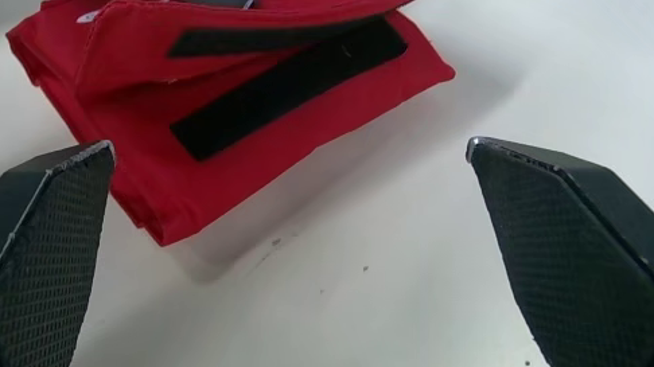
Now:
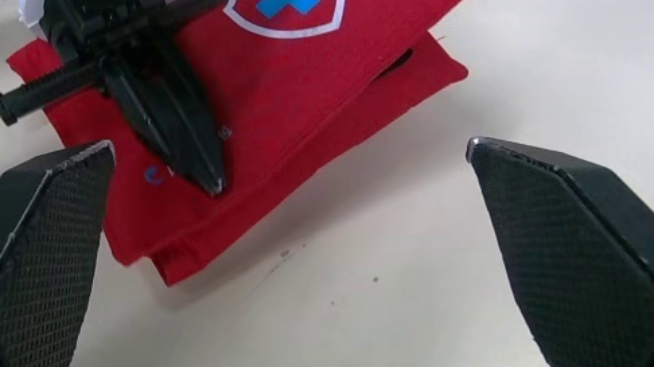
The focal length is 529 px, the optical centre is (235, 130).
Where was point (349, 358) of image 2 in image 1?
[344, 341]
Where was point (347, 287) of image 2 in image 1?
[344, 272]
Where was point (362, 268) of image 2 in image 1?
[359, 254]
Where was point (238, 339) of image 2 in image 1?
[236, 322]
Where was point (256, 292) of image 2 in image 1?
[254, 277]
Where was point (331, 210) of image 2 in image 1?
[330, 197]
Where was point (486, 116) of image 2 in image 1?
[487, 104]
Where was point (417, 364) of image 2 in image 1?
[411, 348]
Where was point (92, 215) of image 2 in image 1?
on the gripper
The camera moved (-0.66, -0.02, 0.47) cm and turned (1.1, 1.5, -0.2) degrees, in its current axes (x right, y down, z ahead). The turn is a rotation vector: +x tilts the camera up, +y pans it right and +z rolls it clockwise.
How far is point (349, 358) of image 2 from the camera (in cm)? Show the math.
Match in image 1: (344, 341)
Lens distortion: small
Corrected for the turn = (344, 341) rotated by (-1.1, -1.5, 0.2) degrees = (330, 352)
Parallax in x = 330 - 349 = -19 px
Pixels from centre = 330 - 235 = 95 px
Depth = (focal length × move right - pixels from centre × move ahead) / parallax = (529 × (-0.66) - 95 × 0.47) / (-19) = (-349.14 - 44.65) / (-19) = -393.79 / (-19) = 20.7 cm
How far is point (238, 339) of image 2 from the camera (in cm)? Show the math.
Match in image 1: (236, 322)
Lens distortion: small
Corrected for the turn = (236, 322) rotated by (-1.1, -1.5, 0.2) degrees = (221, 334)
Parallax in x = 221 - 238 = -17 px
Pixels from centre = 221 - 235 = -14 px
Depth = (focal length × move right - pixels from centre × move ahead) / parallax = (529 × (-0.66) - (-14) × 0.47) / (-17) = (-349.14 - (-6.58)) / (-17) = -342.56 / (-17) = 20.2 cm
